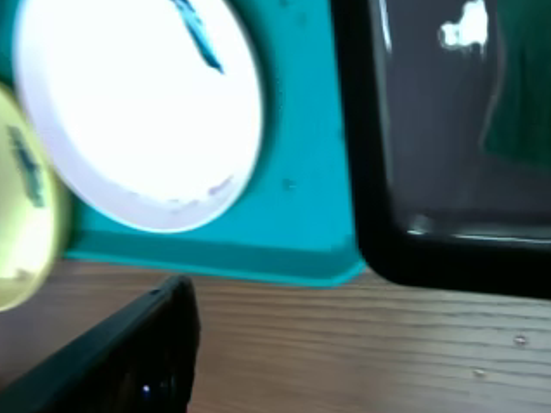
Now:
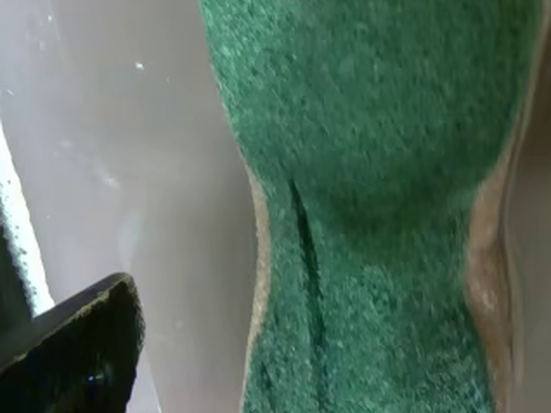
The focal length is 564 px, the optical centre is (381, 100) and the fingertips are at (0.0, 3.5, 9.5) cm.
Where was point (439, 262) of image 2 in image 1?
out of view
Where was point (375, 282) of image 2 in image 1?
[549, 87]
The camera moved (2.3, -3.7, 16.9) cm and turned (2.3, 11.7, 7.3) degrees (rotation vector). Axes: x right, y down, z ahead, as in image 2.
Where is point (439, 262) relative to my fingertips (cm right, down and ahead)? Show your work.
Match in image 1: out of view, so can't triangulate
Depth by eye ≈ 9.4 cm
Right of the camera = (x − centre x) × depth / focal length = (439 − 381) × 9.4 / 564 = 1.0 cm
Down from the camera = (y − centre y) × depth / focal length = (262 − 100) × 9.4 / 564 = 2.7 cm
From the fingertips = (right, down, depth) − fingertips = (1.0, 2.7, 9.4) − (0.0, 3.5, 9.5) = (1.0, -0.8, -0.1) cm
Between the fingers? yes
